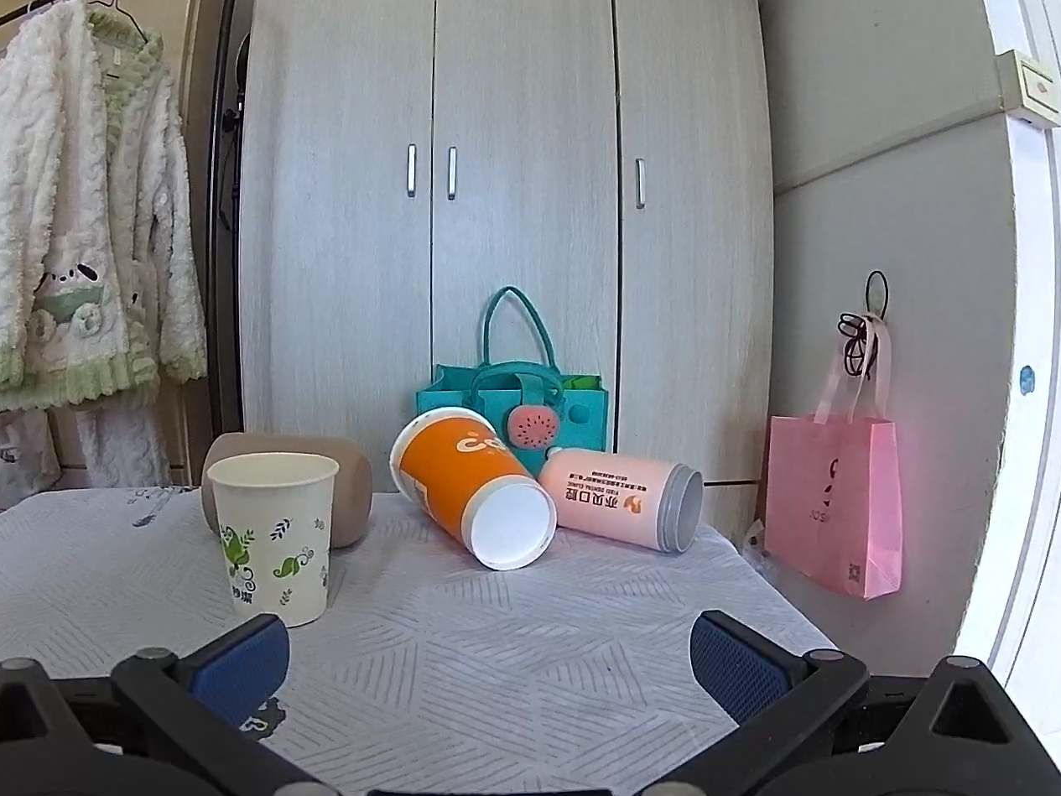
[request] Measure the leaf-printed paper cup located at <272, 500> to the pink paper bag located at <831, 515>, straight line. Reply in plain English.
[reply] Roughly 892mm.
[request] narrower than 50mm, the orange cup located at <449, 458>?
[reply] No
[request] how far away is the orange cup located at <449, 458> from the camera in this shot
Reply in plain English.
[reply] About 424mm.
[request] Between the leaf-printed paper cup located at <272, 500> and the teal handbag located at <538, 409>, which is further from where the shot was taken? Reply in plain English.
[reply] I'd go with the teal handbag.
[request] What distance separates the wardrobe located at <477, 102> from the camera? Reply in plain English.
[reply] The depth is 1004mm.
